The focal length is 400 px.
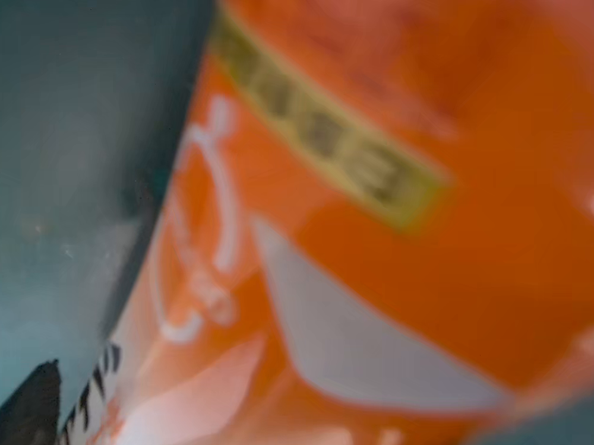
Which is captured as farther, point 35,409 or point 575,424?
point 575,424

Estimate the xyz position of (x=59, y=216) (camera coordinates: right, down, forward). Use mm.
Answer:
(-65, -1, 99)

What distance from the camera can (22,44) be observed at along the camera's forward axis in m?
0.07

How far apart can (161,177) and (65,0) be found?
0.04 metres

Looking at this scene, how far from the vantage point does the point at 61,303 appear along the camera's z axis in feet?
0.38

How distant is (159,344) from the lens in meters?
0.07

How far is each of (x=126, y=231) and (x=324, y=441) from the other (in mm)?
63

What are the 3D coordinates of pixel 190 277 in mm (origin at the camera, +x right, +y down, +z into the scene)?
(-20, 9, 73)

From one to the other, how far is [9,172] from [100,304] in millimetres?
45

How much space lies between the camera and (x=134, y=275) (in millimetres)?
108

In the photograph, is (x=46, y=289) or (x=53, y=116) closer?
(x=53, y=116)

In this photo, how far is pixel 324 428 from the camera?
0.08m

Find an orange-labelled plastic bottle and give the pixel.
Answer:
(394, 197)

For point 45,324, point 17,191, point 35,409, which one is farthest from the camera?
point 45,324

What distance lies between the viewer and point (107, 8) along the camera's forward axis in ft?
0.24

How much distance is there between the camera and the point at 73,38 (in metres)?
0.07

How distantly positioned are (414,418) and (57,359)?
110 millimetres

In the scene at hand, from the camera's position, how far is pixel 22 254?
105 mm
